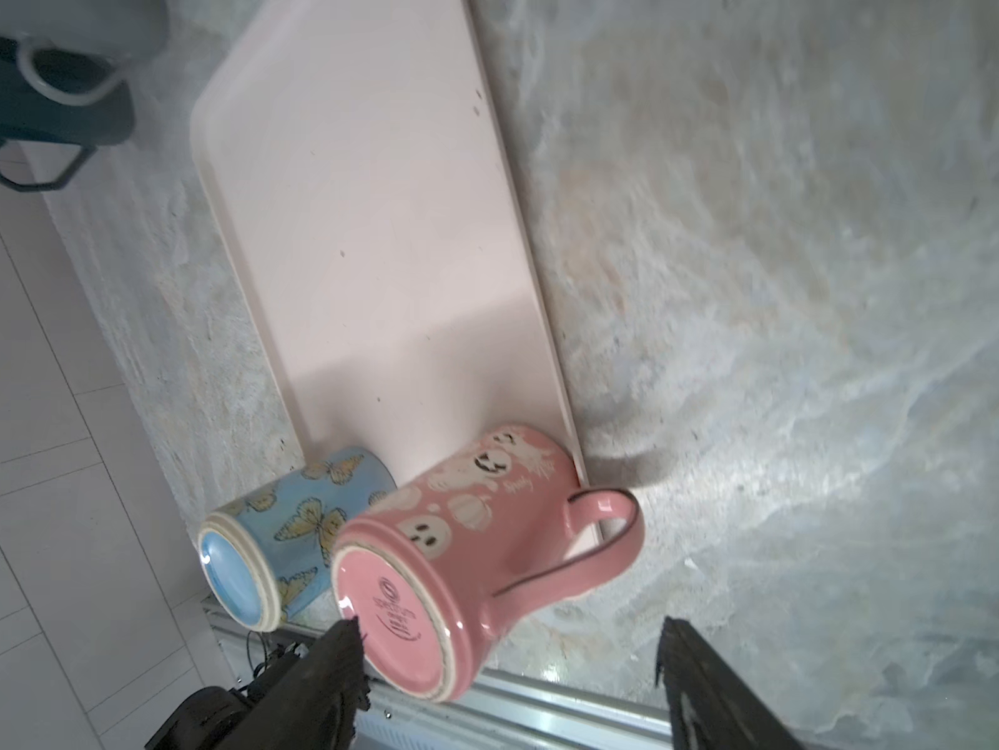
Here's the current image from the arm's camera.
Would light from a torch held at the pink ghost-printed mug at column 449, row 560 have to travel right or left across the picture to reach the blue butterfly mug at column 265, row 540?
left
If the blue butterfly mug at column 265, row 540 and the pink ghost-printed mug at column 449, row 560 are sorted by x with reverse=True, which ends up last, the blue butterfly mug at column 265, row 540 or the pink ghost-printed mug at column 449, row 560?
the blue butterfly mug
